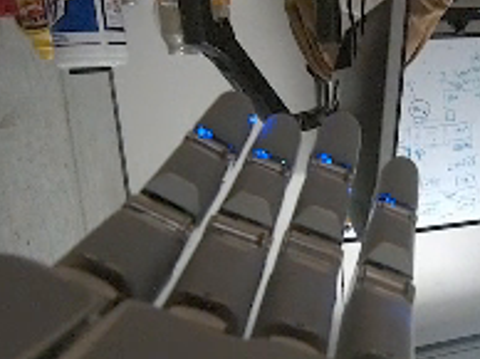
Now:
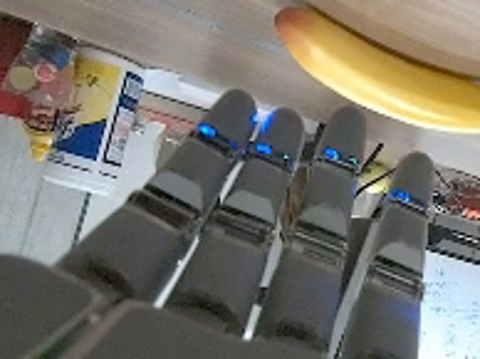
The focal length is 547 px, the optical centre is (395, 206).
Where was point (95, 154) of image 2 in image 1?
[95, 25]
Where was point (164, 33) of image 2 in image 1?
out of view
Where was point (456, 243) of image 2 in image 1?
out of view
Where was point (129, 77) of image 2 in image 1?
out of view
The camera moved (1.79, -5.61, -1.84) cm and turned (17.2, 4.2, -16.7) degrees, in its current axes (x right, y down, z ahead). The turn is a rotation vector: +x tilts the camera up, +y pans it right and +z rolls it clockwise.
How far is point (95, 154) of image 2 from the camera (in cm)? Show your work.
In image 1: (95, 25)
Lens distortion: small, but non-square pixels can throw off triangulation
Estimated depth ≈ 87.1 cm
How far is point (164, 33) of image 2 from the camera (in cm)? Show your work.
In image 1: out of view, so can't triangulate
Estimated depth ≈ 51.3 cm
